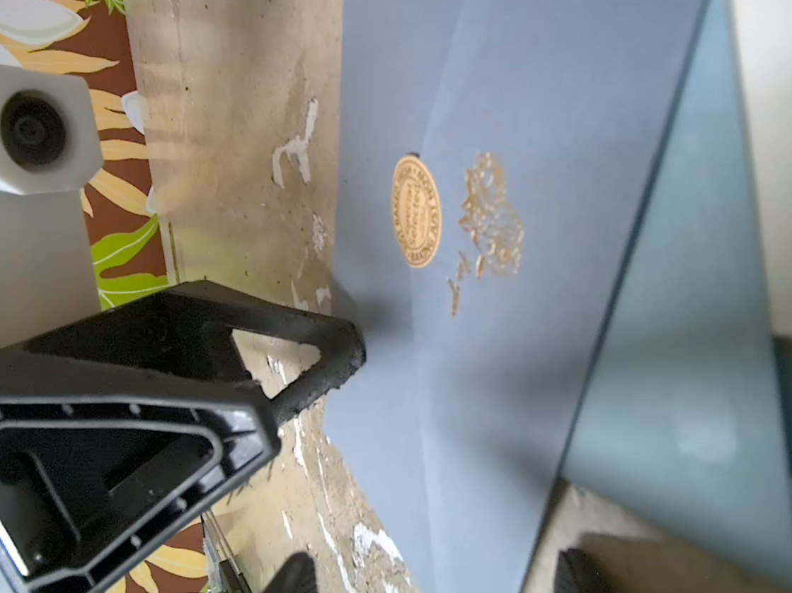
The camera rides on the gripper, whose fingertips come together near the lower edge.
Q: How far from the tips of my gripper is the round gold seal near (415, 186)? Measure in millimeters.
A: Straight-line range from the fingertips to the round gold seal near (415, 186): 84 mm.
